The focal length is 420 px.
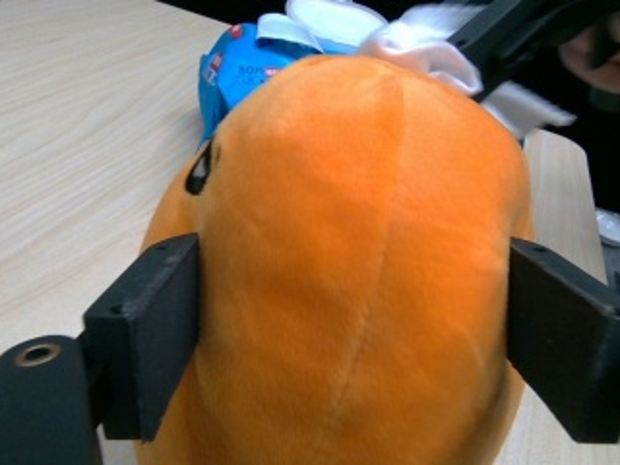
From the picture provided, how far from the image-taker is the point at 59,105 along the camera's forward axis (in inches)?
11.84

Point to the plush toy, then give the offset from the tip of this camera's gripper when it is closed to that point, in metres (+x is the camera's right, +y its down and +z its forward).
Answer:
[351, 254], offset (-0.002, -0.004, -0.047)

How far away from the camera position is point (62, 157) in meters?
0.259

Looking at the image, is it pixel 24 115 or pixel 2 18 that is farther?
pixel 2 18

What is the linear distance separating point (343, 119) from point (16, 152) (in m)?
0.263

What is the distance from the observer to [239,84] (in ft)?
0.729

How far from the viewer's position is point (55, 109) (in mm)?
297

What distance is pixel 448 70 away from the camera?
11.7cm

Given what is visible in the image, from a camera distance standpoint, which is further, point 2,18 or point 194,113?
point 2,18

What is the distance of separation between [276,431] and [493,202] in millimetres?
55

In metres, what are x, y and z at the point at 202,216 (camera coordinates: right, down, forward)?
(-0.021, -0.003, 0.083)

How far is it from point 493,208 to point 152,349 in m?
0.063

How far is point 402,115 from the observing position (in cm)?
7.4

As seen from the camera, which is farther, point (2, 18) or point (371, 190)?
point (2, 18)

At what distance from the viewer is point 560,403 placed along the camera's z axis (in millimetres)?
69

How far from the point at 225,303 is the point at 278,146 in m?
0.029

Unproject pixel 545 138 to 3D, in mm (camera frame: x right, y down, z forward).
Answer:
(227, -91, 406)

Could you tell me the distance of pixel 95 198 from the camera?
237 mm
